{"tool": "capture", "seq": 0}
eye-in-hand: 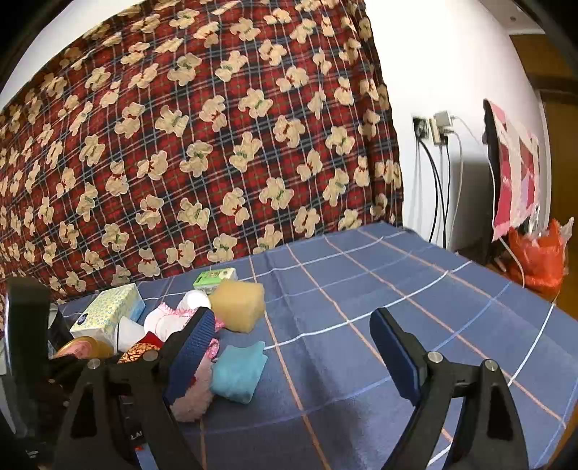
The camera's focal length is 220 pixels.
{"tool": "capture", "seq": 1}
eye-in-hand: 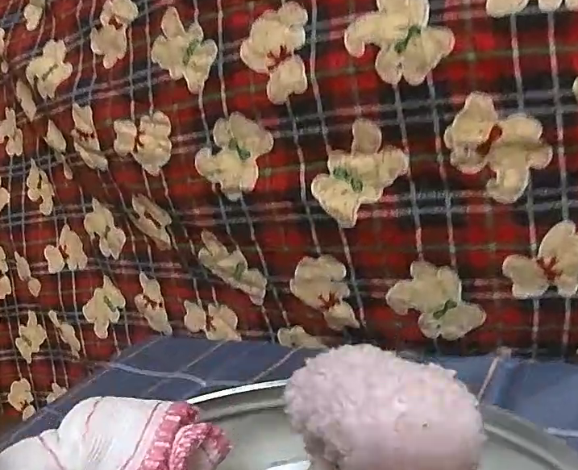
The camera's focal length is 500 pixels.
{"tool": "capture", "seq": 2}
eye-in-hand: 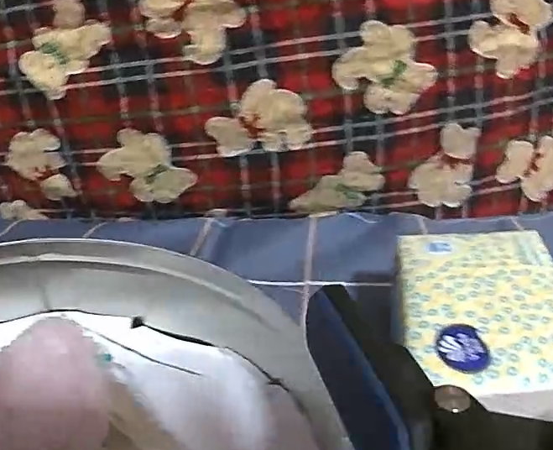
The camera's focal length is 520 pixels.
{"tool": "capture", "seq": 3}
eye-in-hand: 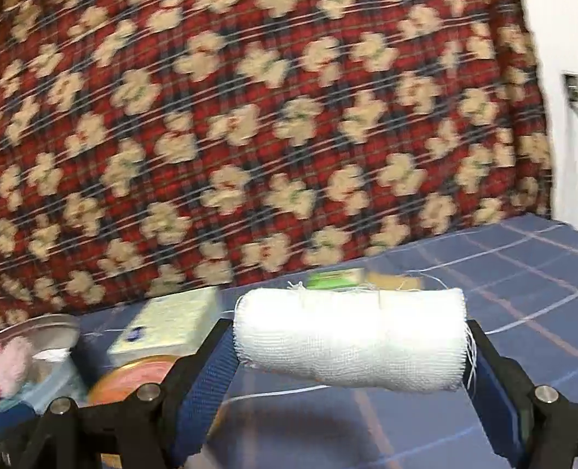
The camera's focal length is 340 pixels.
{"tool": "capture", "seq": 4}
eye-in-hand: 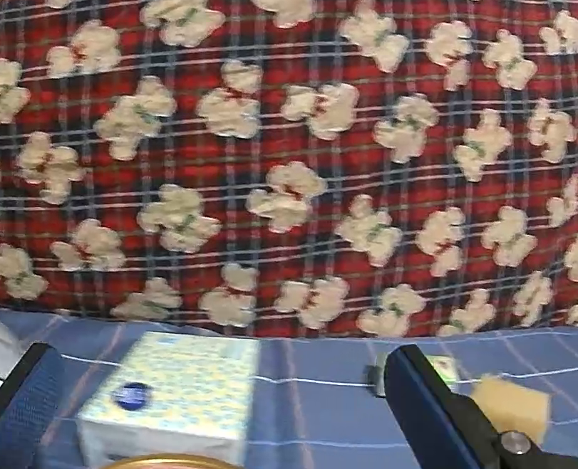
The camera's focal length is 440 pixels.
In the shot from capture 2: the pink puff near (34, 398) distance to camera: 0.153 m.
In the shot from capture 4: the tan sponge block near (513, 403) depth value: 0.271 m.
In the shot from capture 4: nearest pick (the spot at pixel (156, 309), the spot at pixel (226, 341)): The spot at pixel (226, 341).
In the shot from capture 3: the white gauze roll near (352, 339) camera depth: 0.099 m.
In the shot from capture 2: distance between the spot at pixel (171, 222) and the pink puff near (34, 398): 0.282 m.
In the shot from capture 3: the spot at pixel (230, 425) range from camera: 0.234 m.
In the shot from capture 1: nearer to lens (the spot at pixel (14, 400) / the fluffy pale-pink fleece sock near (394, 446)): The fluffy pale-pink fleece sock near (394, 446).
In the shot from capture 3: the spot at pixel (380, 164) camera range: 0.522 m.
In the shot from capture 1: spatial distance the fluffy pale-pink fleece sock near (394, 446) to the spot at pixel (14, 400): 0.832 m.
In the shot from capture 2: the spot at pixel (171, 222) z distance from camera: 0.428 m.
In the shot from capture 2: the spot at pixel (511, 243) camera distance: 0.270 m.
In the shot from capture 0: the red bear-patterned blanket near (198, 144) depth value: 0.390 m.
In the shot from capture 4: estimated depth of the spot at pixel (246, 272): 0.459 m.
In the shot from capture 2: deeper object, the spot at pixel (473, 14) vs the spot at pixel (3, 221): The spot at pixel (3, 221).
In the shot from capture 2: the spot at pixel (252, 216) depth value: 0.430 m.
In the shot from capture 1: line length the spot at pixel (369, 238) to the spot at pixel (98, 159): 0.304 m.
